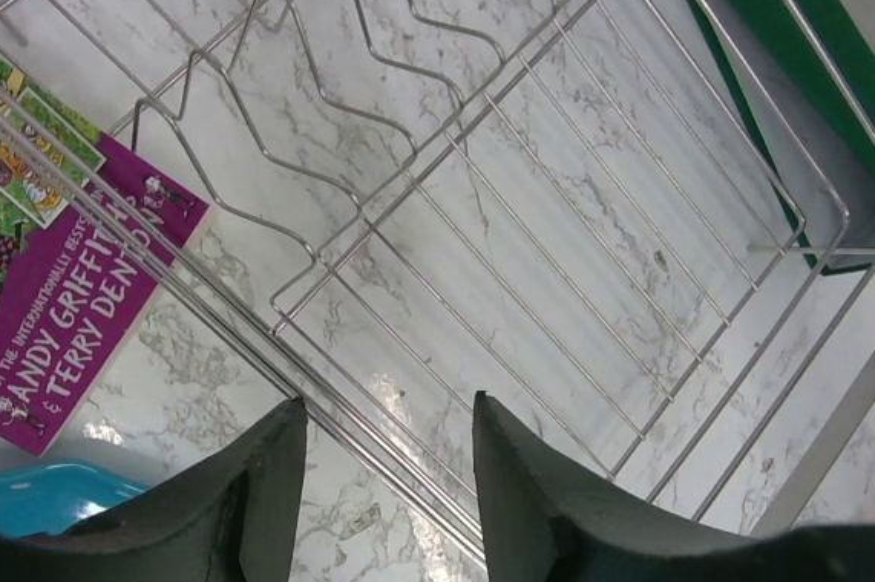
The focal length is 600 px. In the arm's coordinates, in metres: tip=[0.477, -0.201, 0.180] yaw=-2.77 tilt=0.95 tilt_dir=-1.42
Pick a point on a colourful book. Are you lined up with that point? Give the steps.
Colourful book: pixel (32, 274)
Going straight down, the gripper lands at: (297, 385)
Gap right in the image ≈ -0.113 m
Gap up in the image ≈ 0.049 m
Image right, in the arm's axes = (cos(yaw), sin(yaw)) = (cos(-2.77), sin(-2.77)) = (-0.932, -0.363)
Image up, in the arm's axes = (-sin(yaw), cos(yaw)) = (0.363, -0.932)
Move = gap right × image right + gap up × image up = -0.113 × (-0.932, -0.363) + 0.049 × (0.363, -0.932) = (0.123, -0.005) m
New position = tip + move = (0.477, -0.201) + (0.123, -0.005) = (0.600, -0.206) m
Distance to move = √(0.123² + (-0.005)²) = 0.123 m
Lined up (within 0.02 m)? 0.123 ≥ 0.02, so no
